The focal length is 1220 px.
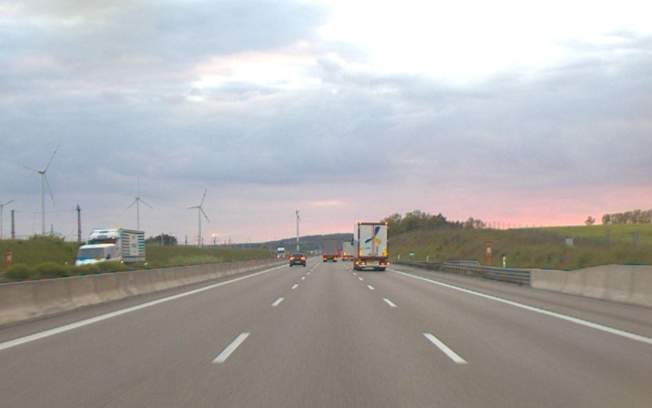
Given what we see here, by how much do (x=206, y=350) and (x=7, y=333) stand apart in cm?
526

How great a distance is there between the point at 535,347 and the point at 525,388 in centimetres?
600

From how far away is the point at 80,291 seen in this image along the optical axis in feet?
104

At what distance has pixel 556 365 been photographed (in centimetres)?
1635

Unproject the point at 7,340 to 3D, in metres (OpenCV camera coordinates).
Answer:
(-5.21, 2.12, 20.00)

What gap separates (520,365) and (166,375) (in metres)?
4.91

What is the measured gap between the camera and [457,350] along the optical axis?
60.8 ft

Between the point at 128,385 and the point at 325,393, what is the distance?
7.47ft

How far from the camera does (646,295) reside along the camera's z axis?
1417 inches

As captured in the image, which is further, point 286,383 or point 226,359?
point 226,359

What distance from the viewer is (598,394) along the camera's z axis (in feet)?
42.7

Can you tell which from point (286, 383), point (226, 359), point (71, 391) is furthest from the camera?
point (226, 359)

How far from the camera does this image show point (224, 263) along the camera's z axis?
74.8m

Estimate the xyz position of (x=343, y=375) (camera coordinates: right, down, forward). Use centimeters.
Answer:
(21, 199, 1481)

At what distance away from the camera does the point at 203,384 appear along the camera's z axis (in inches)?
539

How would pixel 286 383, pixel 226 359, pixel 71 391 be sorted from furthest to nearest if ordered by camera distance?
pixel 226 359 > pixel 286 383 > pixel 71 391

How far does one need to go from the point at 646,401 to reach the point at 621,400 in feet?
0.88

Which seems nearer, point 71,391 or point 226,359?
point 71,391

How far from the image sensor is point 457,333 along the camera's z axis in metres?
22.7

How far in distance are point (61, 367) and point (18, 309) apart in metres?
10.0

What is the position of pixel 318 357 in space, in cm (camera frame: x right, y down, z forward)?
(-11, 209, 1738)

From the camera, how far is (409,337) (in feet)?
69.6
